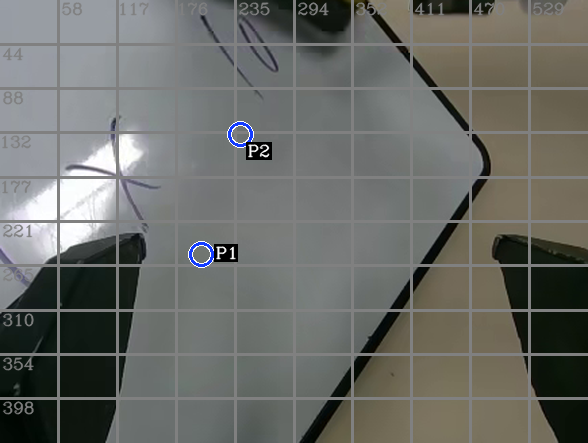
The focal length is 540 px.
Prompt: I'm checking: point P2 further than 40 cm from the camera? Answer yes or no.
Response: No.

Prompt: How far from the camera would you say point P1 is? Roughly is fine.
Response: Roughly 18 cm.

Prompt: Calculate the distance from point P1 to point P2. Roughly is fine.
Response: Roughly 5 cm.

